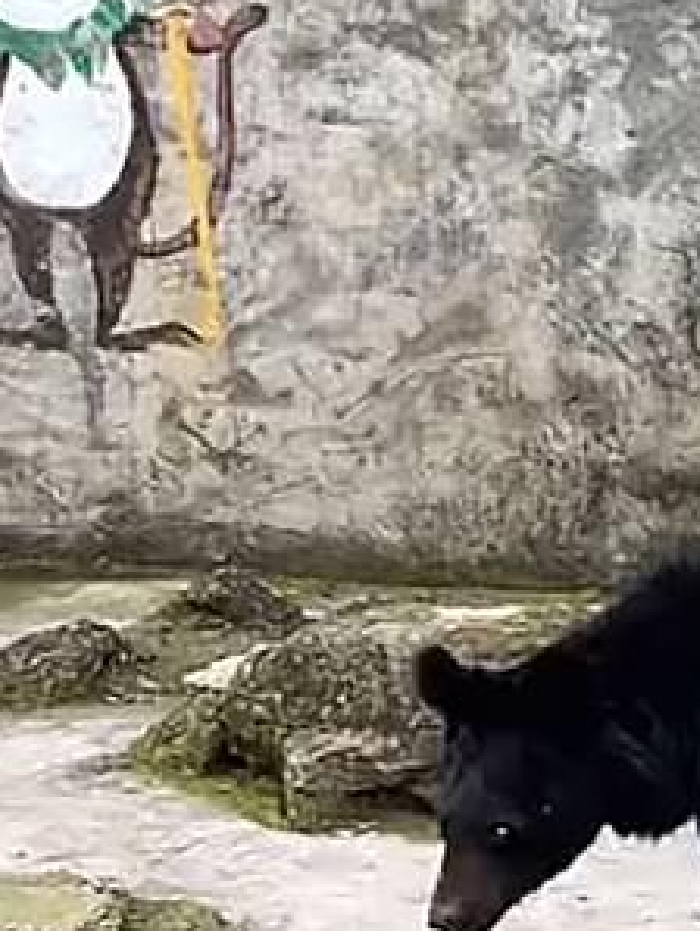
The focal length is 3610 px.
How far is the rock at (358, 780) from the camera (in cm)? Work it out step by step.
Opposite edges: (277, 782), (438, 771)
True span ~ 28.1 cm
Apparent span = sqrt((438 - 277)**2 + (782 - 771)**2) = 161 px
Distance from the camera = focal length * true span / apparent span = 3610 * 28.1 / 161 = 630.1 cm
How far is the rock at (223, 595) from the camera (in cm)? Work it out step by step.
Opposite edges: (160, 608), (305, 620)
True span ~ 31.4 cm
Apparent span = sqrt((305 - 160)**2 + (620 - 608)**2) = 145 px
Distance from the camera = focal length * true span / apparent span = 3610 * 31.4 / 145 = 781.8 cm
